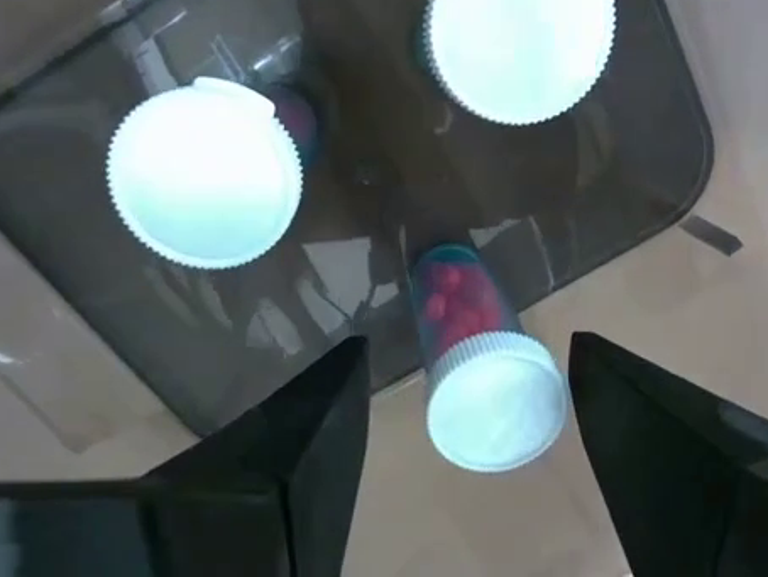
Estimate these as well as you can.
Input: Tell me the sideways offset of the round white cap at x=521, y=21 relative to the end effector. I need it in inches. Leave out the unit. Positive means right.
Output: 0.1
